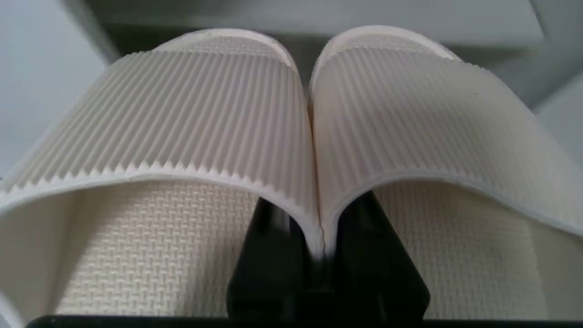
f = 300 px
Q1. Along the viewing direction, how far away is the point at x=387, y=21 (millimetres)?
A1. 192mm

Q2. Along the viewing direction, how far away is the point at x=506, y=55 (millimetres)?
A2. 211mm

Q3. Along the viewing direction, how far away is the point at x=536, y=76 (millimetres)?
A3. 201mm

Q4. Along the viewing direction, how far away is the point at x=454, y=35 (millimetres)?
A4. 192mm

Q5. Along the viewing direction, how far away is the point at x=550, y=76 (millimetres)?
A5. 190mm

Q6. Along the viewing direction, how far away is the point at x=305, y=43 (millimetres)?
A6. 193mm

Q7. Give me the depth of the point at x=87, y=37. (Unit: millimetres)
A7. 135mm

